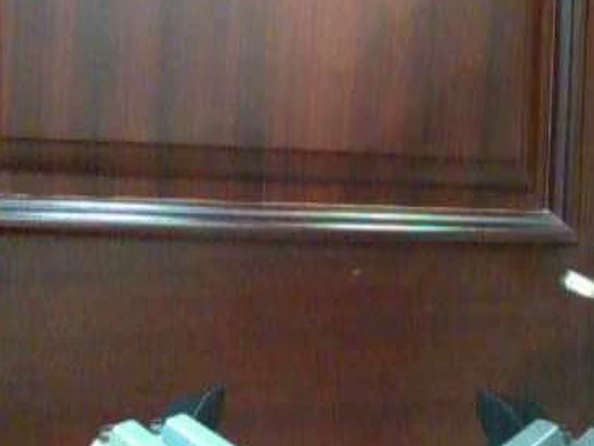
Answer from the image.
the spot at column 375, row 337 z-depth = 385 mm
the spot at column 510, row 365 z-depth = 390 mm
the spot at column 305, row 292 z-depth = 382 mm
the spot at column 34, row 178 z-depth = 371 mm
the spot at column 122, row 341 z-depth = 377 mm
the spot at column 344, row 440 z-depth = 387 mm
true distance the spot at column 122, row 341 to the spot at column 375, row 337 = 179 mm
